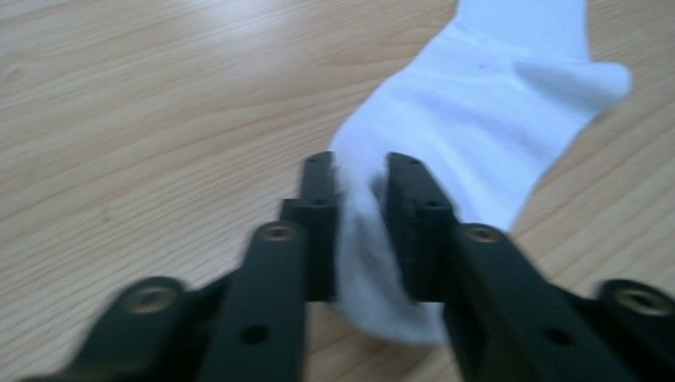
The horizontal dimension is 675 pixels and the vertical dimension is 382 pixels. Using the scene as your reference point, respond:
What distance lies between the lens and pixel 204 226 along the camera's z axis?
0.136 meters

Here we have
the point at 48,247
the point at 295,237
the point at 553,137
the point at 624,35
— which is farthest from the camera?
the point at 624,35

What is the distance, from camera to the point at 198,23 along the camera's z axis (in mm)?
179

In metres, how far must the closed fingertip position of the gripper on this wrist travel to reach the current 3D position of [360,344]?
0.053

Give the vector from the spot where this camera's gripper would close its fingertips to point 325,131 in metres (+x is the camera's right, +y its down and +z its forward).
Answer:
(-0.015, -0.029, 0.045)

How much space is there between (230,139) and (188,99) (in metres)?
0.030

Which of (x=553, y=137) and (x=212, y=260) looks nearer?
(x=212, y=260)

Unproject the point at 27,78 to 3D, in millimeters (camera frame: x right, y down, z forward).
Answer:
(-144, -52, 159)

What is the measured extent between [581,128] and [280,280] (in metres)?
0.170

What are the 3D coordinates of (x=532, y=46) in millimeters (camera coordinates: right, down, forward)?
(104, -77, 183)

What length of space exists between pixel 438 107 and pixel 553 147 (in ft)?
0.181

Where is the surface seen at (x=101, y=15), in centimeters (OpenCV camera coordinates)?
(-12.2, -9.1, 17.7)

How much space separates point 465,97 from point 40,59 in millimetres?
204

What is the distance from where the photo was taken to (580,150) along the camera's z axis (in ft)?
0.526

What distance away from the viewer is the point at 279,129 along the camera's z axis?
0.512 feet

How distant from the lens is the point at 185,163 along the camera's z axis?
0.147 metres

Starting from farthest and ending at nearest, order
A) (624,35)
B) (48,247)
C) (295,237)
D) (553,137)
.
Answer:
(624,35)
(553,137)
(48,247)
(295,237)

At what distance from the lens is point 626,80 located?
16.6 cm

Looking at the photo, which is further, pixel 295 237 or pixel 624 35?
pixel 624 35

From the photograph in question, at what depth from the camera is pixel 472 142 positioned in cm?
15.3

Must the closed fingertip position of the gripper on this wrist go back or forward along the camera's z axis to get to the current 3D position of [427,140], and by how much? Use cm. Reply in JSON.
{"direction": "forward", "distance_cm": 3.8}

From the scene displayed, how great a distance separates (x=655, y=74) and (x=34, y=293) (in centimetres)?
30.0

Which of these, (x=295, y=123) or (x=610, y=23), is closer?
(x=295, y=123)

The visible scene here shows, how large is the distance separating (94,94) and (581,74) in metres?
0.232

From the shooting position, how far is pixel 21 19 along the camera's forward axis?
0.173m

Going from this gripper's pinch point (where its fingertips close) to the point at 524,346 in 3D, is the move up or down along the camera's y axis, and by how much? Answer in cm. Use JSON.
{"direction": "down", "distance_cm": 2.0}

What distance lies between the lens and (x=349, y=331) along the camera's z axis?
4.74 inches
